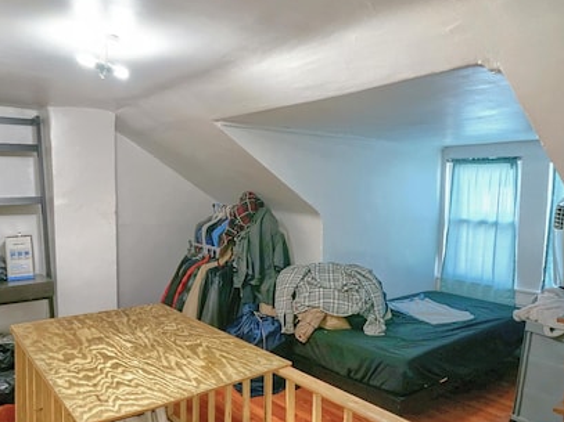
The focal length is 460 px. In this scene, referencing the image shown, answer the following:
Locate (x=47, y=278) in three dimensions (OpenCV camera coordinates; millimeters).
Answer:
(-1785, 520, 3424)

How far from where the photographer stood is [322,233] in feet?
12.2

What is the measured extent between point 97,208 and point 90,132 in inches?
23.4

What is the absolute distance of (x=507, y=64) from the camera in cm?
155

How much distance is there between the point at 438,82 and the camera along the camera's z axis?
1.97 meters

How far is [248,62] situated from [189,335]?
1.38 m

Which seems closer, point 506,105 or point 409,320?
point 506,105

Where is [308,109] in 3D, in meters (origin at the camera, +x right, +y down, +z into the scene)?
(0.15, -0.56, 2.59)

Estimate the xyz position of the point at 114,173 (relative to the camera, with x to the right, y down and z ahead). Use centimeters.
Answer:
(-136, -30, 369)

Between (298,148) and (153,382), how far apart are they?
226 cm

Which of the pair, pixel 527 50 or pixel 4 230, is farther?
pixel 4 230

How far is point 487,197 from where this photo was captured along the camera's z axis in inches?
171

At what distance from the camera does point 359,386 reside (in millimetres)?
2803

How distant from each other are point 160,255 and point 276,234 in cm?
140

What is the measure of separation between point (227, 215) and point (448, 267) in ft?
7.60

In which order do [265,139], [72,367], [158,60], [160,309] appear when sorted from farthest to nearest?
[265,139] → [160,309] → [158,60] → [72,367]

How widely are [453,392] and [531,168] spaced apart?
215 centimetres

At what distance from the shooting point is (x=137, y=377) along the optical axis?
1.72m

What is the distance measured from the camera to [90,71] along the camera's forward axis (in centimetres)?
243

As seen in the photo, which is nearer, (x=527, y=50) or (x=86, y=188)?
(x=527, y=50)

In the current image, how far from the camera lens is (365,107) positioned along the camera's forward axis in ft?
8.26

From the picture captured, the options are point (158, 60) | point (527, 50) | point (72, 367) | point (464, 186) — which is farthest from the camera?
point (464, 186)

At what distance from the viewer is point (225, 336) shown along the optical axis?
2.20 m
